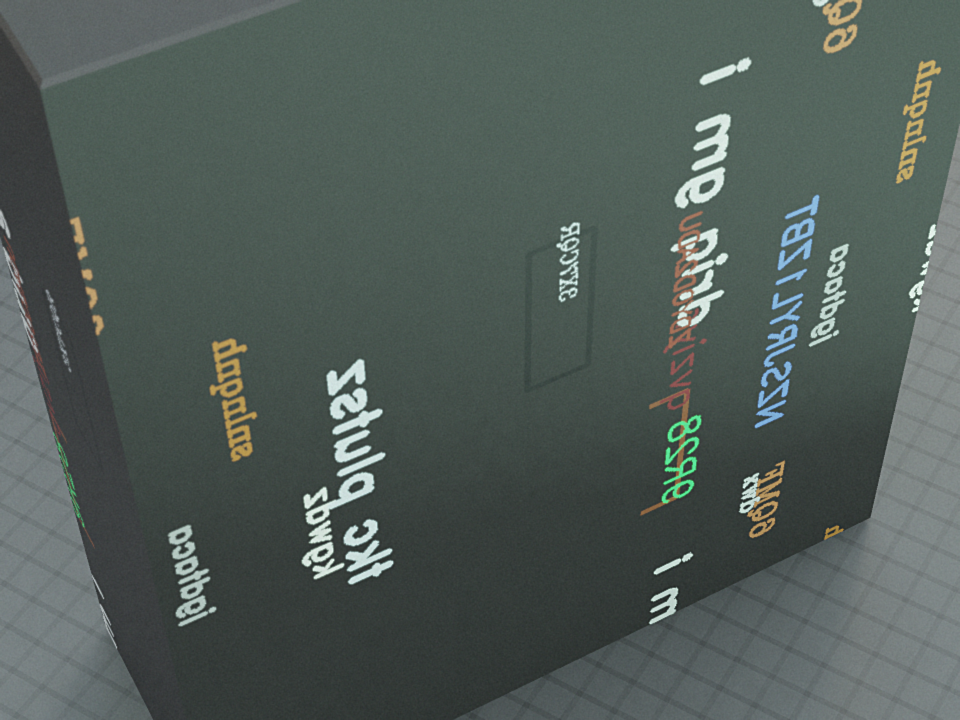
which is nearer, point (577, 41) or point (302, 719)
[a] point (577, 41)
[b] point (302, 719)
[a] point (577, 41)
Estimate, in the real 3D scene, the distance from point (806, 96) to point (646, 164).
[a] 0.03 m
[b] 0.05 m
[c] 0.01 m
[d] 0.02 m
[a] 0.03 m
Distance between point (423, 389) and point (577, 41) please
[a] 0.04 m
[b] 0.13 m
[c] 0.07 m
[c] 0.07 m
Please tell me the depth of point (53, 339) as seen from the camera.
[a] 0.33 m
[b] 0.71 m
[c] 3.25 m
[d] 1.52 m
[a] 0.33 m
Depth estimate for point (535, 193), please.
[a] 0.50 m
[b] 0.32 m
[b] 0.32 m
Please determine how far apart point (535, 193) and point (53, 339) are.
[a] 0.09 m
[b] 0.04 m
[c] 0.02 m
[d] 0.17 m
[a] 0.09 m
